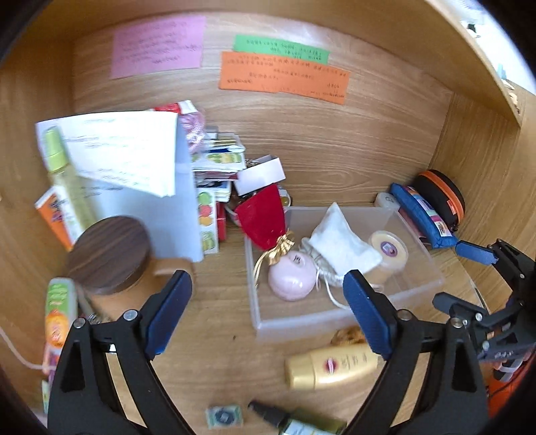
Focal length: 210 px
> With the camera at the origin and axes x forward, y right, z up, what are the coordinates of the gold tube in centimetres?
16.2, 6.4, -15.3
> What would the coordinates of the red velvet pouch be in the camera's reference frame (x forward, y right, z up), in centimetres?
23.6, -0.5, -0.1
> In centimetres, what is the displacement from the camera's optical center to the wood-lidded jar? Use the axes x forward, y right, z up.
13.4, -13.2, -3.1
